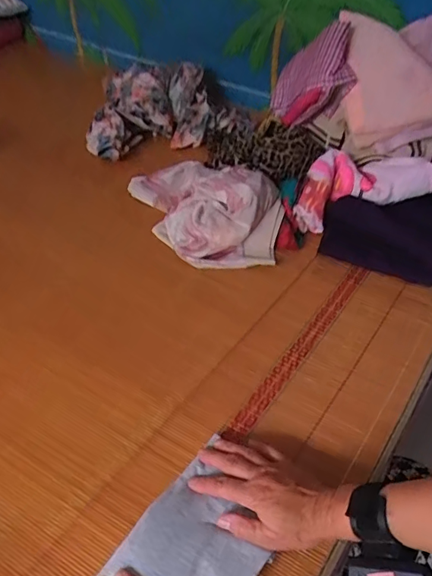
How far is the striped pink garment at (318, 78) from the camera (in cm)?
83.9
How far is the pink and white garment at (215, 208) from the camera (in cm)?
81.6
